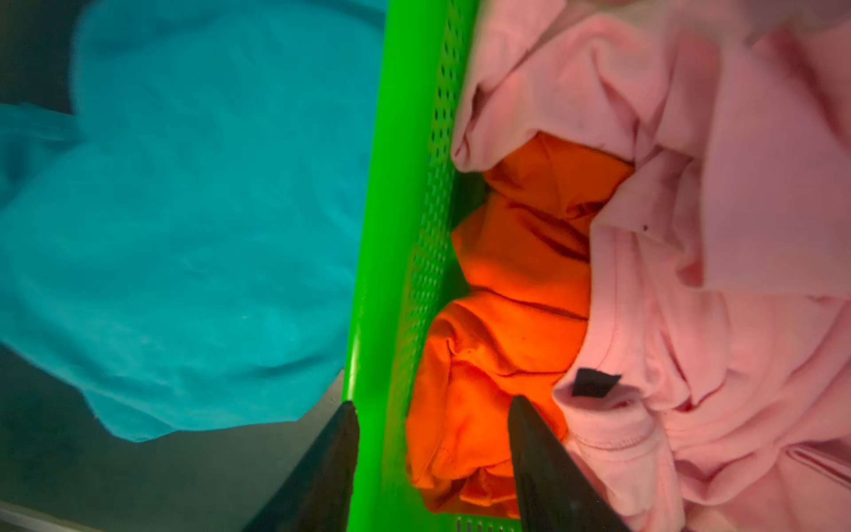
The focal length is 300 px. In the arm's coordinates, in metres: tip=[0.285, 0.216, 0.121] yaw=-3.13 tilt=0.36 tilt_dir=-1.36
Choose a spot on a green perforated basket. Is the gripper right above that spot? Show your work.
Green perforated basket: at (421, 198)
Spot straight below the gripper: (428, 361)
Gap right in the picture ≈ -0.003 m
Gap up in the picture ≈ 0.068 m
Picture right, in the arm's axes = (cos(yaw), sin(yaw)) = (cos(-3.13), sin(-3.13)) = (-1.000, -0.012)
Picture up, in the arm's axes = (-sin(yaw), cos(yaw)) = (0.012, -1.000)
Move = gap right * picture right + gap up * picture up = -0.003 * (-1.000, -0.012) + 0.068 * (0.012, -1.000) = (0.004, -0.068) m
Goal = tip + move = (0.285, 0.216) + (0.004, -0.068) = (0.289, 0.148) m
Distance to move = sqrt(0.004^2 + (-0.068)^2) = 0.068 m
Lined up (within 0.02 m)? 0.068 >= 0.02, so no
